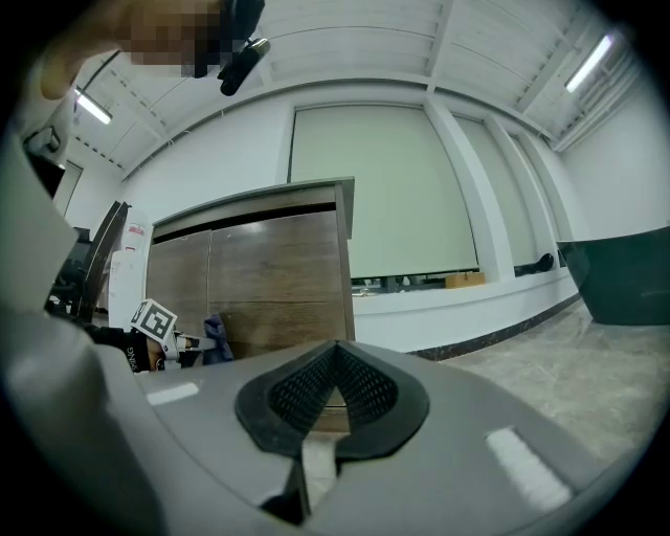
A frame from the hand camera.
point (x=341, y=121) rearward offset from point (x=249, y=161) (cm)	21.8
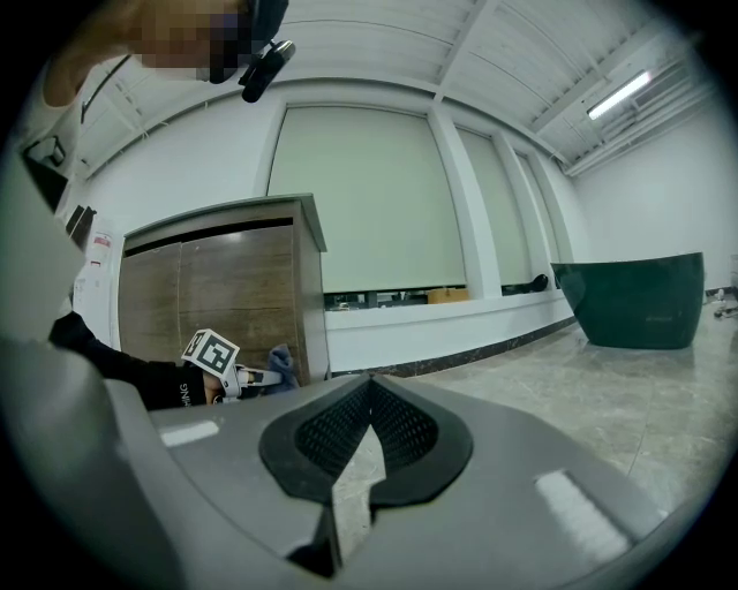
the dark skirting @ (x=464, y=355) rearward offset from the locker @ (x=219, y=300) (cm)	67.7
